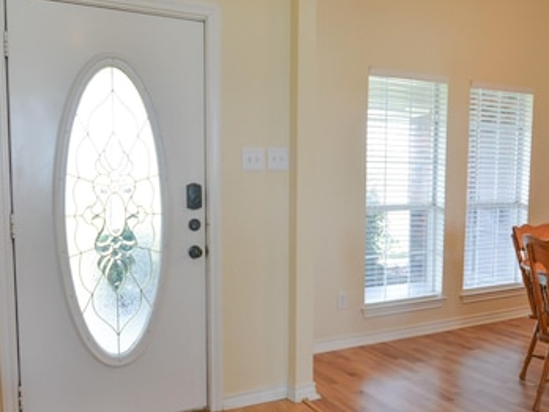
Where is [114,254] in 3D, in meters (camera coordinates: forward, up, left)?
(2.52, -0.25, 0.80)

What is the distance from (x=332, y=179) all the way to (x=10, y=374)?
2.45 meters

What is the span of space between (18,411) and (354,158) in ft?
8.96

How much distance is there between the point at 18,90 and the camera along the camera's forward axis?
2.28 metres

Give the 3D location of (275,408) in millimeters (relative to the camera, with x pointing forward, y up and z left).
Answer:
(2843, -1139, -3)

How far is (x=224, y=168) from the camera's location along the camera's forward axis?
2747 mm

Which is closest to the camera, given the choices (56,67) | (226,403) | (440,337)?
(56,67)

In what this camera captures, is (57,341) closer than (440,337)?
Yes

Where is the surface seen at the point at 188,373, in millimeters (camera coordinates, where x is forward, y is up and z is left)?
(2709, -900, 463)

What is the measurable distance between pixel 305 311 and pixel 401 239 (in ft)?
5.05

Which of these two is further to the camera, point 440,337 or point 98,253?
point 440,337

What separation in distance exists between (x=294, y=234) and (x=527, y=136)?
3.04 metres

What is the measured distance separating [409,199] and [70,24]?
2.86 metres

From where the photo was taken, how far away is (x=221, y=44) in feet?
8.89

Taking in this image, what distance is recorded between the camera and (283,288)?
2958 mm

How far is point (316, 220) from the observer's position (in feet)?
12.4

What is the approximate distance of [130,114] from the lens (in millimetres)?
2518

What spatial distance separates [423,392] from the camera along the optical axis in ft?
10.2

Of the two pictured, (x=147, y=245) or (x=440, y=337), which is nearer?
(x=147, y=245)

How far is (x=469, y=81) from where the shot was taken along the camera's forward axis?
4.37 m

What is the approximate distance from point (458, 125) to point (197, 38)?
8.42 feet

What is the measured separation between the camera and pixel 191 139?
2663 millimetres

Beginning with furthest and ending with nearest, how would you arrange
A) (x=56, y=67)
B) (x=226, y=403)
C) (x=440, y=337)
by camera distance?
(x=440, y=337) → (x=226, y=403) → (x=56, y=67)
